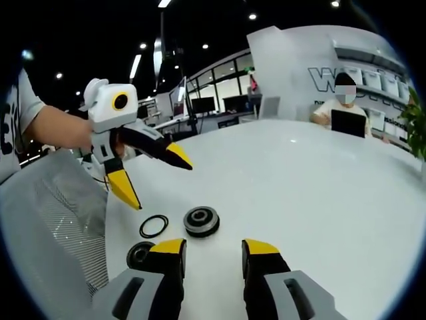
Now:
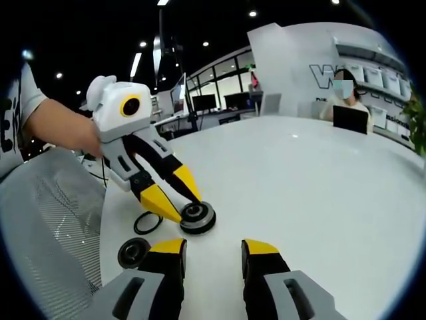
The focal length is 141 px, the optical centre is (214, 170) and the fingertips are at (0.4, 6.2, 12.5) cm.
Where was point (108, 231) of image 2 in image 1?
[113, 234]
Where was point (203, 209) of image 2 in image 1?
[208, 214]
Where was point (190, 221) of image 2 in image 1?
[195, 225]
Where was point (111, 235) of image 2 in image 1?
[116, 237]
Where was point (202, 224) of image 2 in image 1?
[206, 229]
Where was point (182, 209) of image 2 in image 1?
[188, 214]
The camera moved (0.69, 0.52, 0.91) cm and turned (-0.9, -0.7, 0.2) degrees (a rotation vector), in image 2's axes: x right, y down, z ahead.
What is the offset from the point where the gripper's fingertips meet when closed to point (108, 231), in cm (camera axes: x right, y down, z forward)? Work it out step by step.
In image 1: (113, 234)
Lens distortion: too large to triangulate
Depth ≈ 15.3 cm
Right of the camera ≈ -16.0 cm
Down from the camera ≈ 9.3 cm
Offset = (right, down, depth) - fingertips = (-16.0, 9.3, 15.3) - (0.4, 6.2, 12.5) = (-16.4, 3.1, 2.8) cm
Would the fingertips close on that exact spot? no
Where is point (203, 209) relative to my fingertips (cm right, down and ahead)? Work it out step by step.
In image 1: (208, 214)
Lens distortion: small
With the camera's turn undone = (208, 214) rotated by (0.9, 0.7, -0.2) degrees = (210, 212)
Shift in x = 210 - 203 = 7 px, too small to triangulate
Depth ≈ 15.3 cm
Right of the camera = (x - centre x) · depth / focal length = (203 - 214) · 15.3 / 141 = -1.2 cm
Down from the camera = (y - centre y) · depth / focal length = (209 - 170) · 15.3 / 141 = 4.2 cm
Offset = (right, down, depth) - fingertips = (-1.2, 4.2, 15.3) - (0.4, 6.2, 12.5) = (-1.6, -2.0, 2.8) cm
Would the fingertips close on that exact spot? no
